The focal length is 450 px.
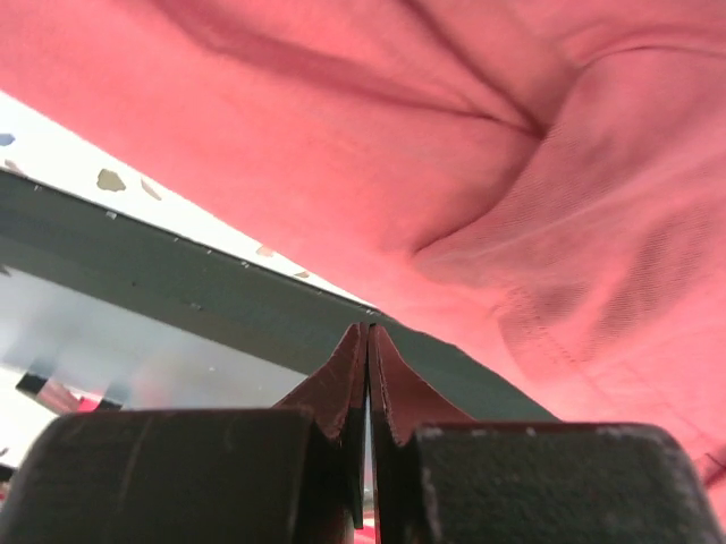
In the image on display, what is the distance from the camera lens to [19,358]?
0.54m

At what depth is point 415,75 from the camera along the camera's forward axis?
10.9 cm

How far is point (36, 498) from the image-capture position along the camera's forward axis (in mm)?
30

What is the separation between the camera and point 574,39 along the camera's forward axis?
96 mm

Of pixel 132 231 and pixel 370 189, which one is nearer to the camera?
pixel 370 189

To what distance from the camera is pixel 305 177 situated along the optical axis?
14.4 cm

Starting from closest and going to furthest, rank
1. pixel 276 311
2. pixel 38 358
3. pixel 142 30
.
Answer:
1. pixel 142 30
2. pixel 276 311
3. pixel 38 358

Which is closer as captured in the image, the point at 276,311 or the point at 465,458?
the point at 465,458

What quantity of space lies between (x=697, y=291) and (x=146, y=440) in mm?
158

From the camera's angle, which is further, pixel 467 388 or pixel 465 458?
pixel 467 388

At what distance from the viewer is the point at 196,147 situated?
0.14 meters

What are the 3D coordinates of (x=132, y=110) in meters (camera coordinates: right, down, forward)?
(-0.075, -0.052, 0.137)

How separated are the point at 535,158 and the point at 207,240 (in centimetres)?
15.3

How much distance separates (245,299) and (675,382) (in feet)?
0.69

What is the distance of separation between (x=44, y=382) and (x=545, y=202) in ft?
2.34

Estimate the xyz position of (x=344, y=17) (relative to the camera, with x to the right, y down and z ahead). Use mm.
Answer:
(-6, -60, 102)

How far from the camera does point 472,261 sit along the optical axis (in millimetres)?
147

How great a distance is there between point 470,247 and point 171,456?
4.78 inches

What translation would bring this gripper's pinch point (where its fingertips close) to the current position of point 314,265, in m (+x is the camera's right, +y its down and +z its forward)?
(-0.021, -0.023, 0.027)

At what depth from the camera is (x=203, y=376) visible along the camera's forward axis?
39.0 cm

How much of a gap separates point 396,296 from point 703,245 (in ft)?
0.33

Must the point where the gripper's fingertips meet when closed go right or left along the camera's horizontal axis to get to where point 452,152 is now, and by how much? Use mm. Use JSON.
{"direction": "right", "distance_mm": 23}

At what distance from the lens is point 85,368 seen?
1.595 feet

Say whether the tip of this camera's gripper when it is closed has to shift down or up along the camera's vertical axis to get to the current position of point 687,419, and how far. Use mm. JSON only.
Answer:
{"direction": "down", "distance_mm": 48}

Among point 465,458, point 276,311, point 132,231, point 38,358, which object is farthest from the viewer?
point 38,358

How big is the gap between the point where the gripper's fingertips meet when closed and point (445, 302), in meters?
0.04

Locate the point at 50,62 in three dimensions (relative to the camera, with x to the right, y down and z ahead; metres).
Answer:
(-0.095, -0.064, 0.130)
